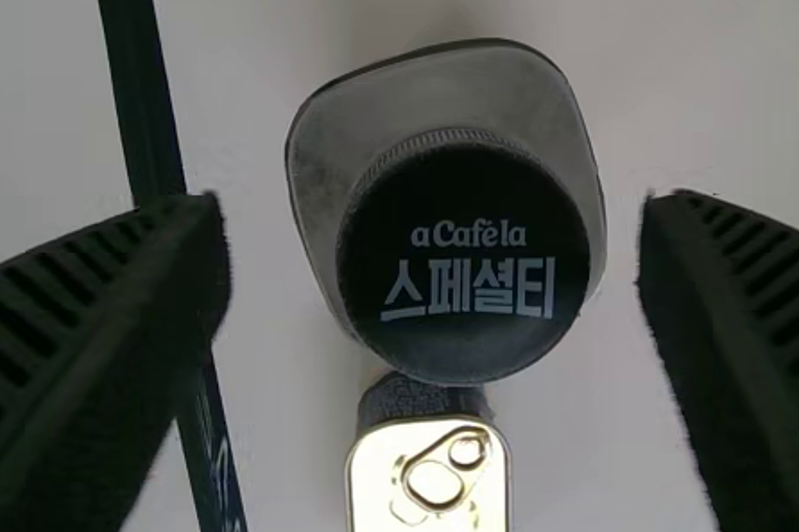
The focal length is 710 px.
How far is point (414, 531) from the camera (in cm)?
24.3
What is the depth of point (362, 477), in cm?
23.8
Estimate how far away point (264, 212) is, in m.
0.266
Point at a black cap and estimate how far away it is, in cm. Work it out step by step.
Position in the image: (461, 255)
Edges: (369, 170), (549, 349)
Apparent span = √((549 − 369)² + (349 − 170)²) = 254 px
Actual span ≈ 4.0 cm
Distance from the camera = focal length × actual span / apparent span = 710 × 4.0 / 254 = 11.2 cm
